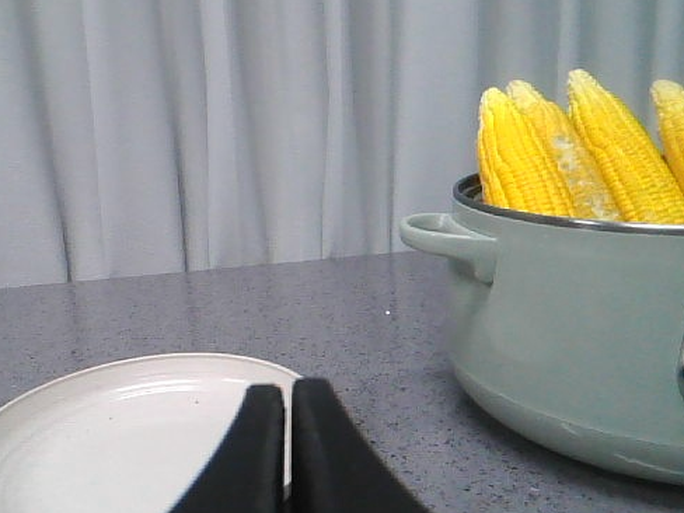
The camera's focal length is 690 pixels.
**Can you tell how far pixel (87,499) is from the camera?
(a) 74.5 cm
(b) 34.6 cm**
b

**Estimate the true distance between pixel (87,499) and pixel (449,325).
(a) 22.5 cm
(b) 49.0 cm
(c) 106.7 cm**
a

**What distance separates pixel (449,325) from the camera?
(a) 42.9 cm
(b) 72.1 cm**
a

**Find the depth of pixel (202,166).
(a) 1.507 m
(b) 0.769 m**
b

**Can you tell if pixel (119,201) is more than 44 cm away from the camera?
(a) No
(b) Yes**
b

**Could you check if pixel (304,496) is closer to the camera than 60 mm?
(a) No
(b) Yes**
a

